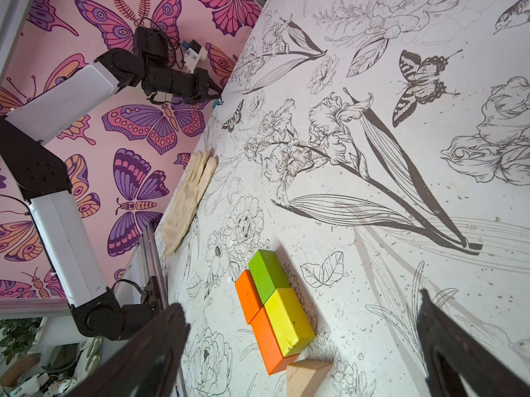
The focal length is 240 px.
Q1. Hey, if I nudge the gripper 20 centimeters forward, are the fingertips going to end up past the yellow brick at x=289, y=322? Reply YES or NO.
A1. YES

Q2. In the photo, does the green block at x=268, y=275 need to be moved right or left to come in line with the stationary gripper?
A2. right

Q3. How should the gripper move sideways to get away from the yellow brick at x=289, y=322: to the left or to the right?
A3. right

